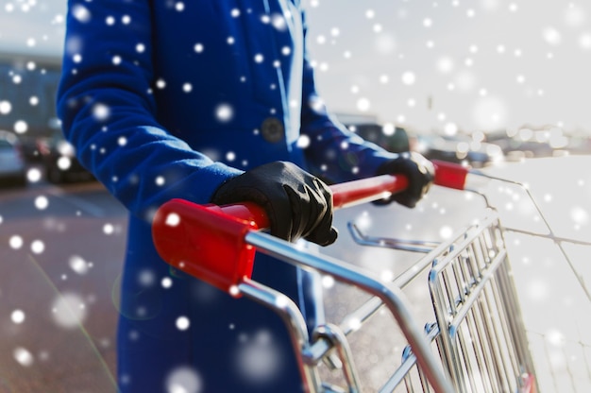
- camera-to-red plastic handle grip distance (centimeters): 92.6
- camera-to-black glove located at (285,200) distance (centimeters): 99.9
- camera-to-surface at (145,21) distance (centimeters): 123.9
